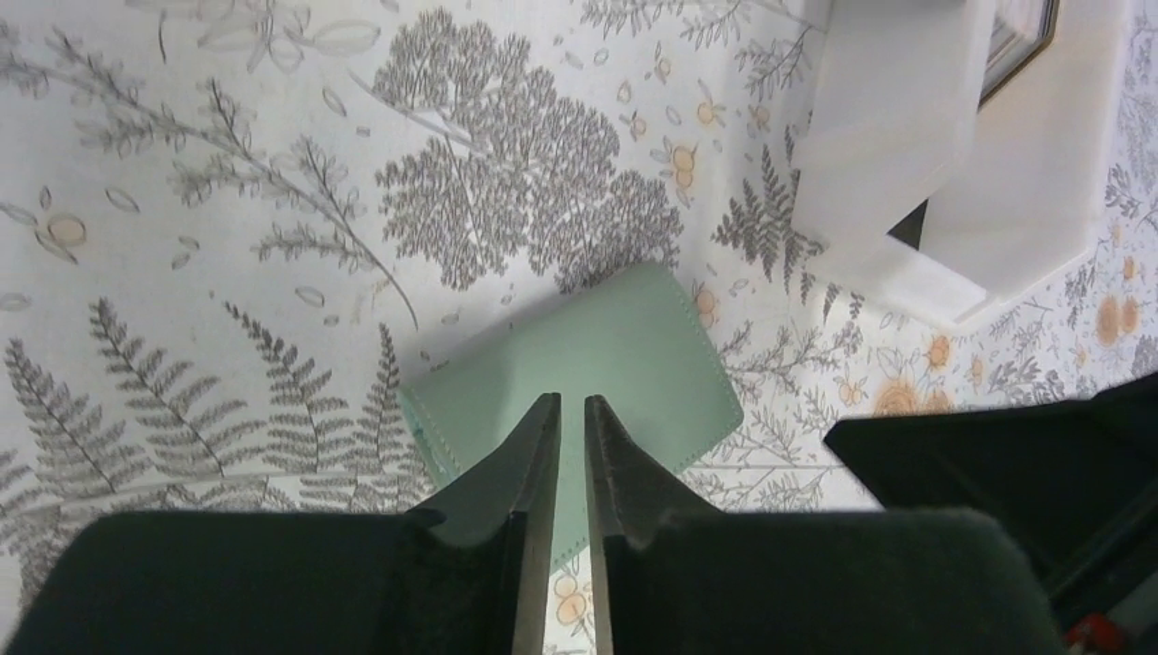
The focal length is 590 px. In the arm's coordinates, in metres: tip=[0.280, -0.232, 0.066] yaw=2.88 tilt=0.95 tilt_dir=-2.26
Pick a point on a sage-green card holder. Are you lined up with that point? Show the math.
Sage-green card holder: at (620, 347)
Where the gripper would land if lowered vertically: (504, 387)
Error right in the image ≈ 0.040 m
Error up in the image ≈ 0.012 m
Image right, in the arm's axes = (cos(yaw), sin(yaw)) = (cos(2.88), sin(2.88)) = (-0.966, 0.259)
Image up, in the arm's axes = (-sin(yaw), cos(yaw)) = (-0.259, -0.966)
Move = error right × image right + error up × image up = 0.040 × (-0.966, 0.259) + 0.012 × (-0.259, -0.966) = (-0.042, -0.001) m
Target = tip + move = (0.280, -0.232) + (-0.042, -0.001) = (0.238, -0.233) m
Length of the move = √((-0.042)² + (-0.001)²) = 0.042 m
Lined up (within 0.02 m)? 0.042 ≥ 0.02, so no
